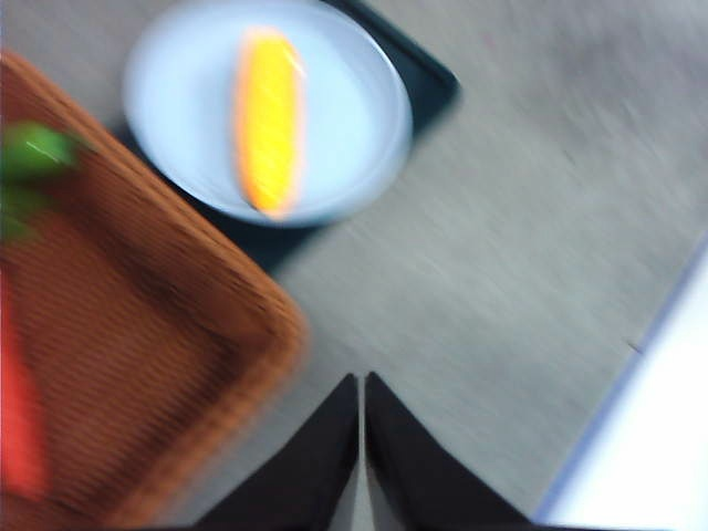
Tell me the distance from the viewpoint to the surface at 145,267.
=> Approximately 33.6 cm.
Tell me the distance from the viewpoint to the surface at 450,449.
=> Approximately 33.0 cm.
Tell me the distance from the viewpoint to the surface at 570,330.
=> Approximately 37.4 cm.
